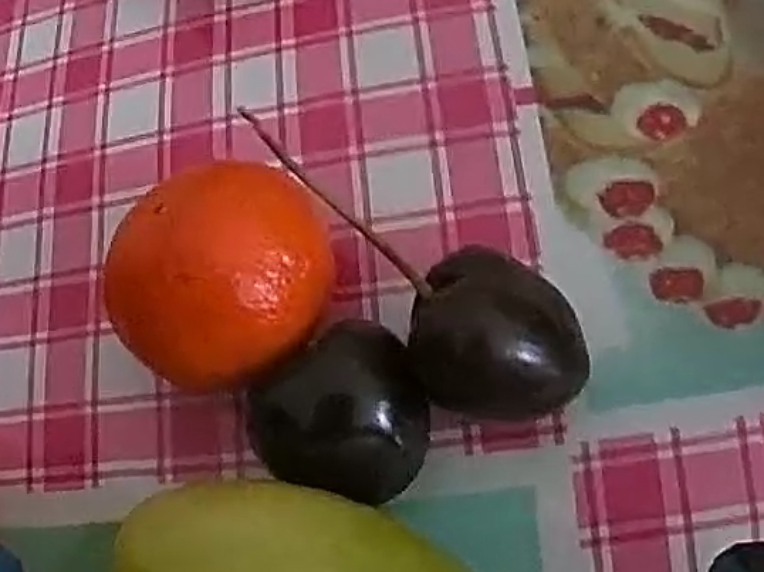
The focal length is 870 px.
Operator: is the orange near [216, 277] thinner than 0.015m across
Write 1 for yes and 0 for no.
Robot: 0
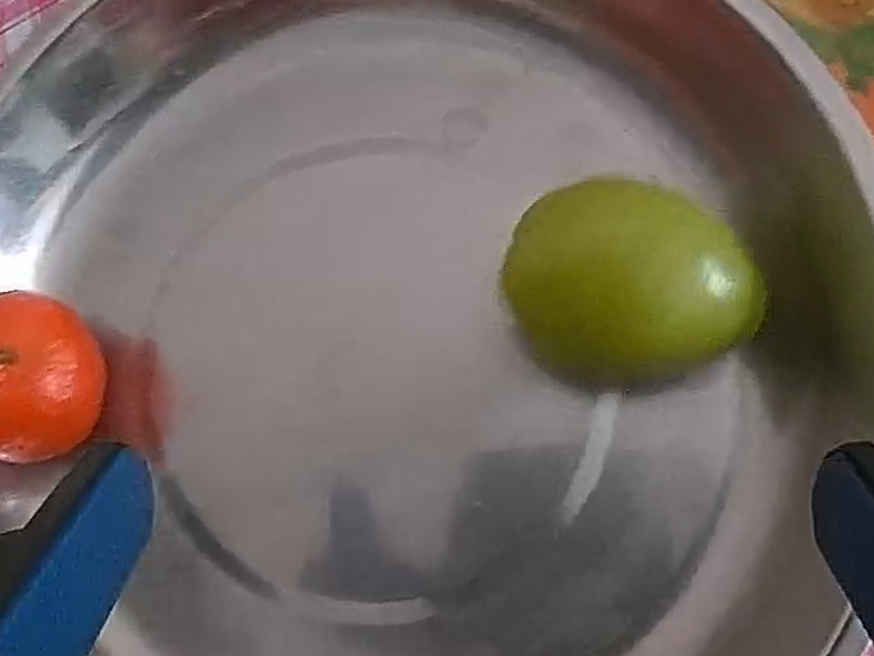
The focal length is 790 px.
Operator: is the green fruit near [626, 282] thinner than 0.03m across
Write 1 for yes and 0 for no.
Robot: 0
